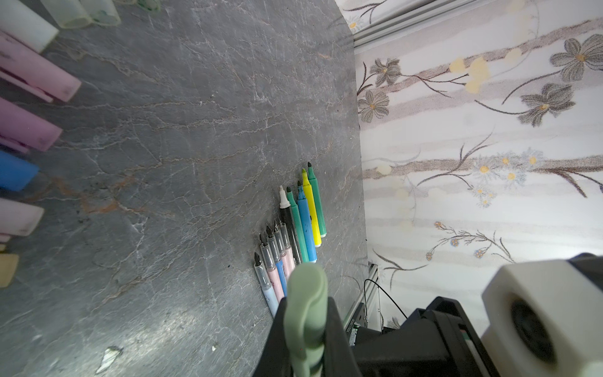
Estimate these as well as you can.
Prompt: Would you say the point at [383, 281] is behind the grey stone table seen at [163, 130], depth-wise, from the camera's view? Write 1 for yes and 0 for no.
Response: 1

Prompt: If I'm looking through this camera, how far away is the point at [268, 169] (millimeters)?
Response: 263 millimeters.

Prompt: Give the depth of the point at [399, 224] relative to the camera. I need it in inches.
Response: 27.8 inches.

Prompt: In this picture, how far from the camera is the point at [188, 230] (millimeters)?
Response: 171 millimeters.

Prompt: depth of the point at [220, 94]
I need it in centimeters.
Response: 20.5 centimeters.

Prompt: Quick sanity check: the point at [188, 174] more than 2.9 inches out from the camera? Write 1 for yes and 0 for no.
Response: 1

